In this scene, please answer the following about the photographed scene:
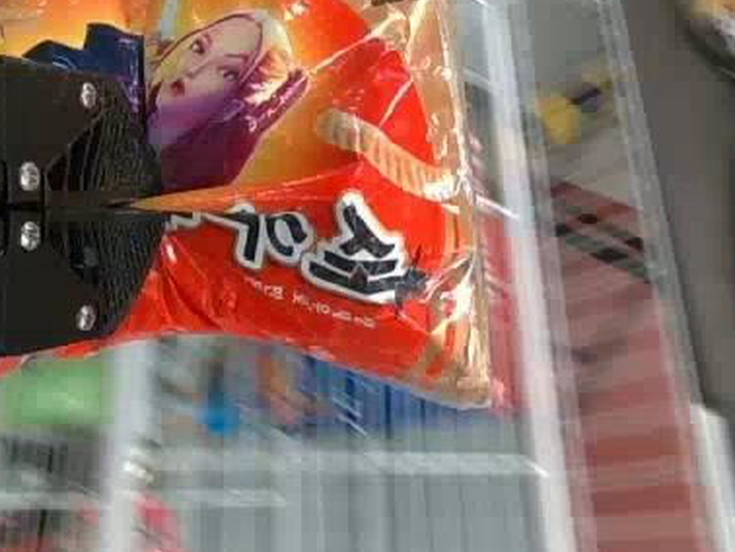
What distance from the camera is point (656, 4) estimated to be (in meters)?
1.21

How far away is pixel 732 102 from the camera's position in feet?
4.17

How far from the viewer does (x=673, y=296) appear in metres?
1.00

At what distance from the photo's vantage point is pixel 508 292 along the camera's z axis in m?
0.48

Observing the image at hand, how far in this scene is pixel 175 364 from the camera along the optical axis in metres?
0.52

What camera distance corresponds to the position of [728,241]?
1.11m
